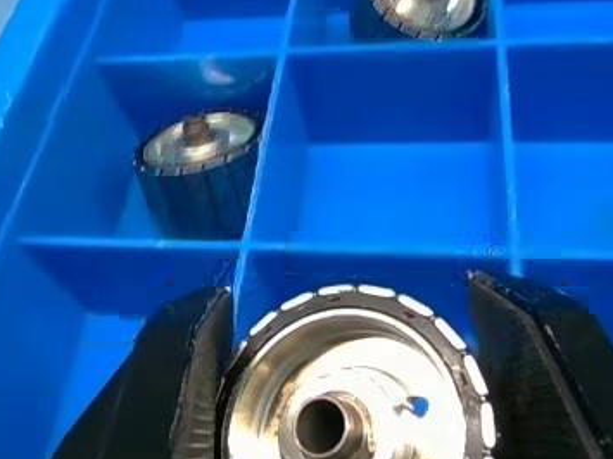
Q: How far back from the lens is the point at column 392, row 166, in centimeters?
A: 18.8
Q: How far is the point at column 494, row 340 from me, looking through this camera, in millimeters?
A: 94
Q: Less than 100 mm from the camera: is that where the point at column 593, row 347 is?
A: yes
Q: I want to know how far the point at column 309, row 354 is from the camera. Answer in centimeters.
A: 9.4
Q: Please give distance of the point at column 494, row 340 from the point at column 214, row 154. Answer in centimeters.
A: 9.4
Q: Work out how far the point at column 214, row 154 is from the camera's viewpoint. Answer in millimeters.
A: 167
